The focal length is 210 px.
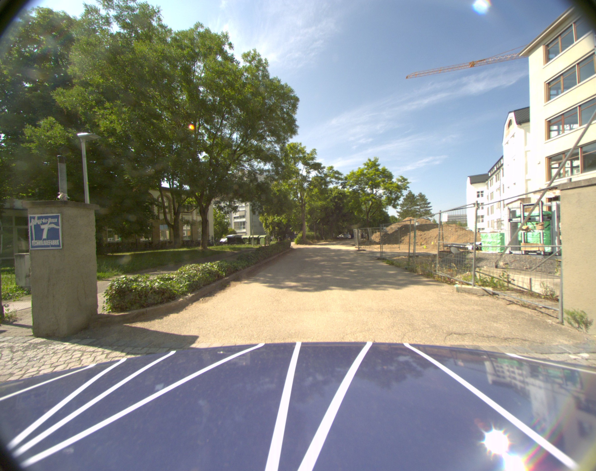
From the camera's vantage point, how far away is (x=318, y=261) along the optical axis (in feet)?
39.3

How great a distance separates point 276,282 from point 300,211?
923 inches

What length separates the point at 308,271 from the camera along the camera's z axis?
8936 millimetres

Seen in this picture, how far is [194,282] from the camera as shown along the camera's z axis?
4883 millimetres

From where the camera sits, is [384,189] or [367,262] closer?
[367,262]

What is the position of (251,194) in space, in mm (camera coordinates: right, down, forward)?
(-2458, -2204, 10733)

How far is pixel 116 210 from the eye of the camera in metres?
11.5

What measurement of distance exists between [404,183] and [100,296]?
2963cm

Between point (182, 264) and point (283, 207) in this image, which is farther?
point (283, 207)

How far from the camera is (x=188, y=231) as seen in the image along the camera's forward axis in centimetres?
2968

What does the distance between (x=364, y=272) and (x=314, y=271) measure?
198 cm

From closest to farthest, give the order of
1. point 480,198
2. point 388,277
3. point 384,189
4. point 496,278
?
1. point 496,278
2. point 388,277
3. point 384,189
4. point 480,198

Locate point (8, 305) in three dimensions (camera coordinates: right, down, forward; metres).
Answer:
(-6.69, 1.55, 4.82)

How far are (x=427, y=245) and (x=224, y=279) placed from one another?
22.4 metres

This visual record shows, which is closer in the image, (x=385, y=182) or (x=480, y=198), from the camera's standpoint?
(x=385, y=182)

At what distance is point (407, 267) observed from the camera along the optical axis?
8.22 meters

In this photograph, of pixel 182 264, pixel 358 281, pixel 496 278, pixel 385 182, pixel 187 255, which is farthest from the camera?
pixel 385 182

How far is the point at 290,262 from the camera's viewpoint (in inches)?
459

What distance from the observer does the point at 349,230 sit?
62.6 meters

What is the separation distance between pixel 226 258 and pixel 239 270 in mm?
5920

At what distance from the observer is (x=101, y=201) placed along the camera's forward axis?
11.2 meters

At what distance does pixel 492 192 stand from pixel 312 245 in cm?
6636

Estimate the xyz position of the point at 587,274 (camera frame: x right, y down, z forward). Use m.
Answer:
(3.52, 0.44, 2.55)
